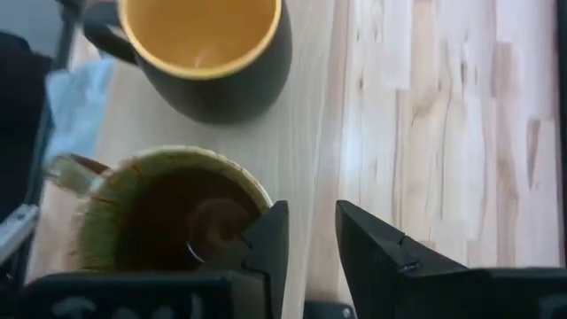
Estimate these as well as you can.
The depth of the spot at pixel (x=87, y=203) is 5 in.
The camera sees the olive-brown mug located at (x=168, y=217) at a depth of 8 in.
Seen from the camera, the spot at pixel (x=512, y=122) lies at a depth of 17 in.
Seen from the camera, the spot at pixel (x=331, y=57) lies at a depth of 17 in.
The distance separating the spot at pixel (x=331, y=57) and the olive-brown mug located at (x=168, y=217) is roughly 13 in.
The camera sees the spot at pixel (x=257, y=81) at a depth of 7 in.
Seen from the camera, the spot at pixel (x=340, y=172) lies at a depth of 16 in.
